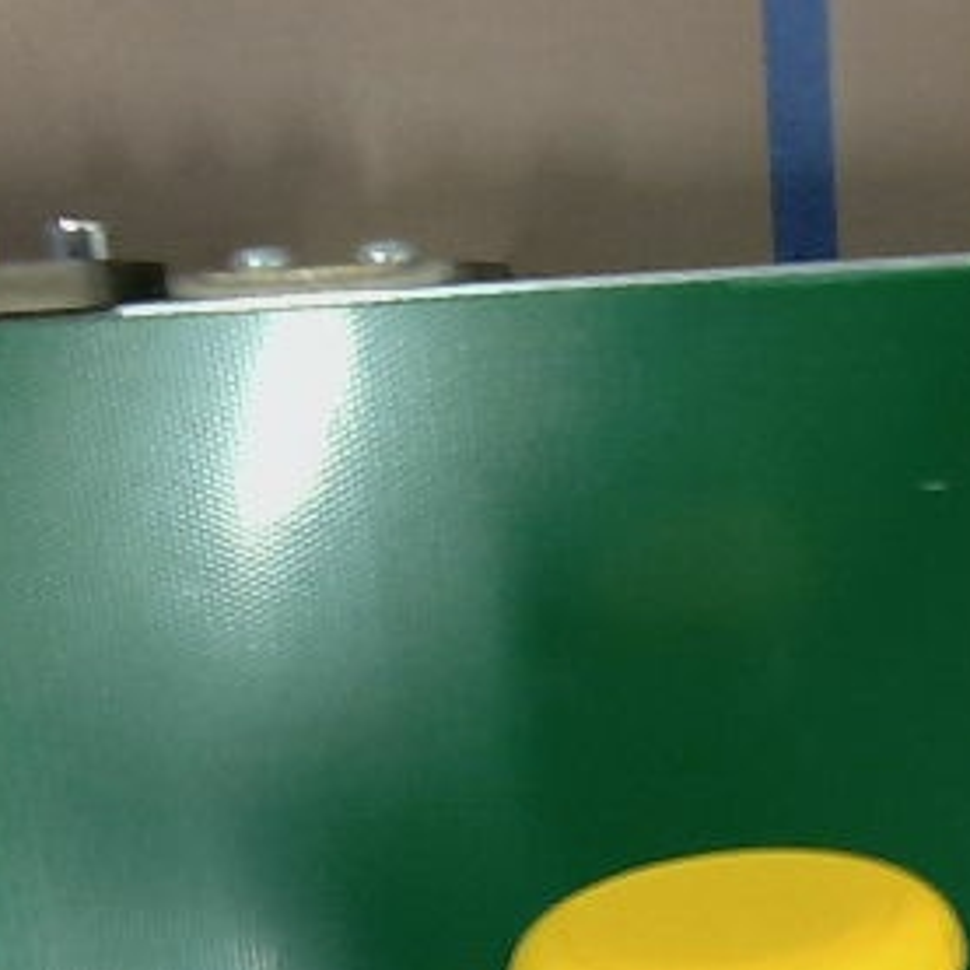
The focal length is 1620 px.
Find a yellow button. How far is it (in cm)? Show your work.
Position in the image: (740, 964)
Edge pixels: (513, 968), (961, 968)
Size in the image = 961 - 513 = 448 px
Actual size ≈ 4.3 cm
Depth = focal length · actual size / size in the image = 1620 · 4.3 / 448 = 15.5 cm
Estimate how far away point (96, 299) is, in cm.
18.8
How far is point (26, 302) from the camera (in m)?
0.19
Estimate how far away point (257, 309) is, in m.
0.19
